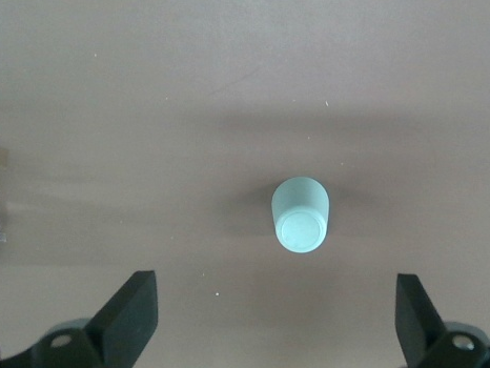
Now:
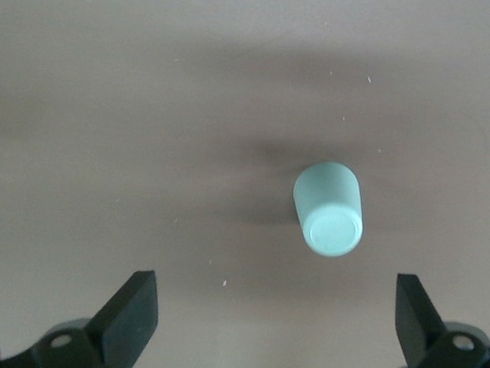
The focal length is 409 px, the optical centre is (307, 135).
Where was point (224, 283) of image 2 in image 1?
[216, 294]
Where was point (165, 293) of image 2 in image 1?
[164, 308]
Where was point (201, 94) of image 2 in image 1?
[188, 125]
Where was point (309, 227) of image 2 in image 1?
[280, 227]
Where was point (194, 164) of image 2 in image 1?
[185, 186]
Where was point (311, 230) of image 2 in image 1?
[282, 230]
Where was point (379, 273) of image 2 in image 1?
[355, 278]
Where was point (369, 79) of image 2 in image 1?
[327, 103]
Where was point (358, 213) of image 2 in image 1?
[323, 216]
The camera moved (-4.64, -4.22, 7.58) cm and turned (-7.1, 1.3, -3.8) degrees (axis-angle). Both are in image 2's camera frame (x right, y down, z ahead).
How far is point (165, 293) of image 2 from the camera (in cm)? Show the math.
Match in image 1: (164, 308)
Lens distortion: small
Corrected for the turn = (164, 308) rotated by (7.1, -1.3, 3.8) degrees = (151, 242)
Disparity in y = 242 - 293 = -51 px
Pixels from centre = 242 - 135 = 107 px
Depth = (focal length · move down - pixels from centre · move ahead) / disparity = (409 · (-4.22) - 107 · 7.58) / (-51) = (-1725.98 - 811.06) / (-51) = -2537.04 / (-51) = 49.7 cm
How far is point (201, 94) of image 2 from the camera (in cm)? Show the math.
Match in image 1: (188, 125)
Lens distortion: small
Corrected for the turn = (188, 125) rotated by (7.1, -1.3, 3.8) degrees = (179, 65)
Disparity in y = 65 - 94 = -29 px
Pixels from centre = 65 - 135 = -70 px
Depth = (focal length · move down - pixels from centre · move ahead) / disparity = (409 · (-4.22) - (-70) · 7.58) / (-29) = (-1725.98 - (-530.6)) / (-29) = -1195.38 / (-29) = 41.2 cm
